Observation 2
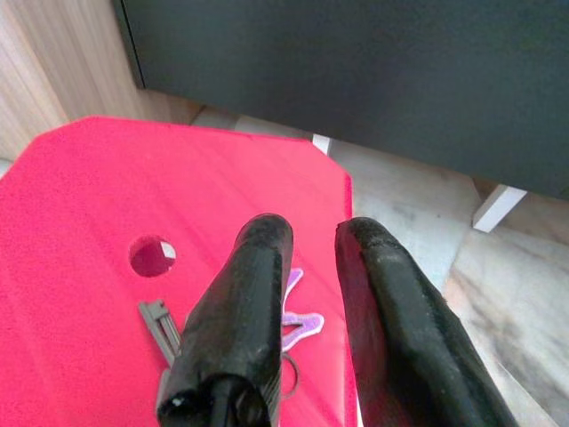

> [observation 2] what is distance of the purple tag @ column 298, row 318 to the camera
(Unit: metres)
around 0.200 m
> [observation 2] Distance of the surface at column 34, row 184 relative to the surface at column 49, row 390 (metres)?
around 0.144 m
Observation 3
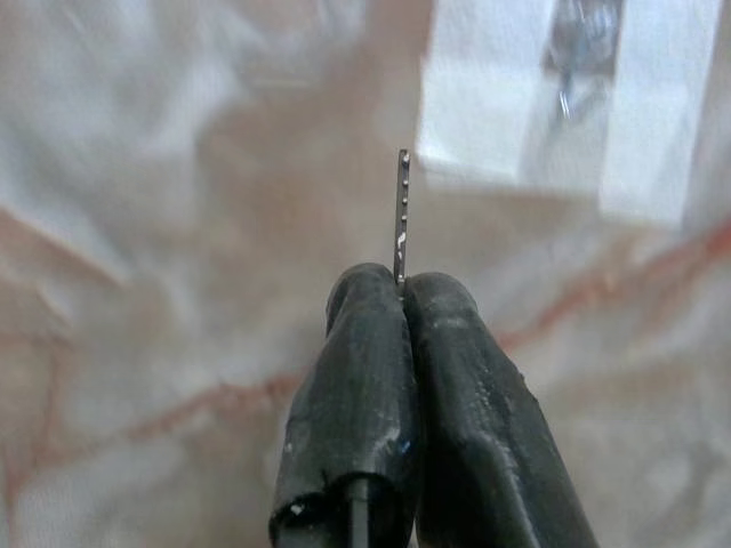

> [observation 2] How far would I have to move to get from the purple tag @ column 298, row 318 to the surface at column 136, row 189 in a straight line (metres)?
around 0.147 m
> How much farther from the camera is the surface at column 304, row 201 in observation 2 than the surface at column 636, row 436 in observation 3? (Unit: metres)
0.068 m
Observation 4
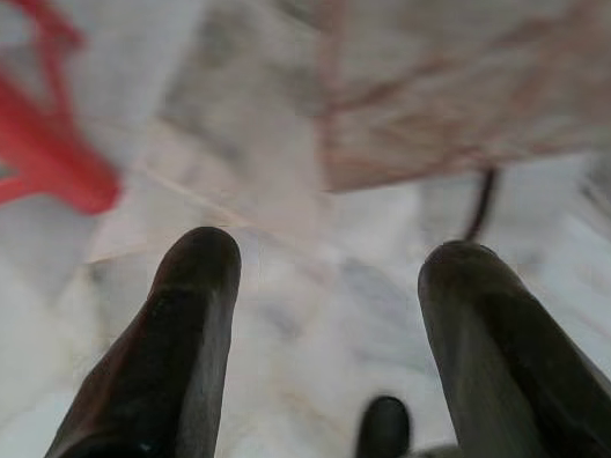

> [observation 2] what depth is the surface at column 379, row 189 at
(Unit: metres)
around 0.844 m
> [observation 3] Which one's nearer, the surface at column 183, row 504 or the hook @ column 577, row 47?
the hook @ column 577, row 47
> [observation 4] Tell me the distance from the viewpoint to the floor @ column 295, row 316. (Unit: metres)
around 0.648 m
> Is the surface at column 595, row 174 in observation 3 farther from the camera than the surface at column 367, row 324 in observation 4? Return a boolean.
false
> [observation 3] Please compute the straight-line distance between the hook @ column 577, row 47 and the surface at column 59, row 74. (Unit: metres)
around 0.141 m
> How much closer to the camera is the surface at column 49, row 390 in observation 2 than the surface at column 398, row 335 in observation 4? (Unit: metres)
0.466 m
